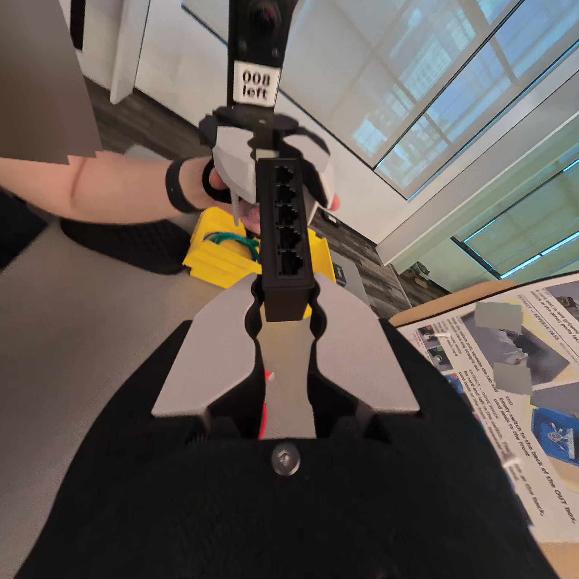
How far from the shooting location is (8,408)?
9.07 inches

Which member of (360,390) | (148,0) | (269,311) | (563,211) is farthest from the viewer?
(563,211)

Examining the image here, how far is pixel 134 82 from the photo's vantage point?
2.158 meters

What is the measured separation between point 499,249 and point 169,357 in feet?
17.952

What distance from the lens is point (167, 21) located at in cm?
190.7

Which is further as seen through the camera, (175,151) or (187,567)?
(175,151)

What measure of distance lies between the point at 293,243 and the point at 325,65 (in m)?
2.937

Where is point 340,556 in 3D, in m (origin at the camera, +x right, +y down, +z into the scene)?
(0.008, 0.042, 0.039)

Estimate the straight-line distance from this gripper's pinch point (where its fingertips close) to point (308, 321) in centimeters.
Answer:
43.2

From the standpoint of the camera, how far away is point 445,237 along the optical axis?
10.635ft

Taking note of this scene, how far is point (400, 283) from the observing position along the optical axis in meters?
3.513

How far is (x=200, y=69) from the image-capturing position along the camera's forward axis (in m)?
2.128

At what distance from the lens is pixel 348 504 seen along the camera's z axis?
44 mm

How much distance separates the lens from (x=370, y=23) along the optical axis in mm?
2051

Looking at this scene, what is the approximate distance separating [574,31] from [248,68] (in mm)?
3882

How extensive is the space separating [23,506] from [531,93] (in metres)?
4.057

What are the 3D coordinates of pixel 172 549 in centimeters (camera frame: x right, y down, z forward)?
(-1.9, 4.2, 3.9)

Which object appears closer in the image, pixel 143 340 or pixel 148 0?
pixel 143 340

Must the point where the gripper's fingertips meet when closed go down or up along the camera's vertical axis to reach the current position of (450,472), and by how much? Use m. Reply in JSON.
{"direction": "down", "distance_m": 0.046}

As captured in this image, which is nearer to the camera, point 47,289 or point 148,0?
point 47,289

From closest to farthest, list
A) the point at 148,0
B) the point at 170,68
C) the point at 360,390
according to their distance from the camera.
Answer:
the point at 360,390 < the point at 148,0 < the point at 170,68

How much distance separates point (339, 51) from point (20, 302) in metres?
2.943

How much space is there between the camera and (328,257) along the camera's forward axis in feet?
1.917

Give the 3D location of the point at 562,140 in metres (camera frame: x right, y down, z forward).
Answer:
(2.813, -1.535, 2.506)

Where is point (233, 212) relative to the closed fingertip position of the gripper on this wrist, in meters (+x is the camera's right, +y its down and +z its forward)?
(-0.040, -0.051, 0.037)

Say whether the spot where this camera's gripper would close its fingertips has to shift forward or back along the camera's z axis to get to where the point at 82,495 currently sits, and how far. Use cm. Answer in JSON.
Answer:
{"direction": "back", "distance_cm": 9.7}

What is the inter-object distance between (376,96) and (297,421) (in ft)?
10.085
